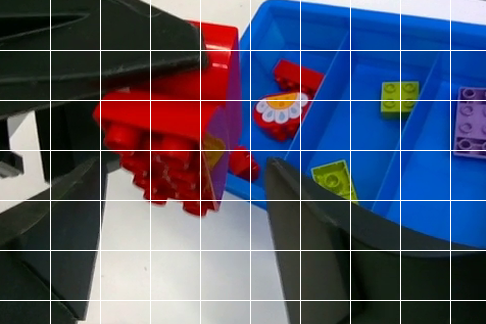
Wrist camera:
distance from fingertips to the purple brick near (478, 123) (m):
0.303
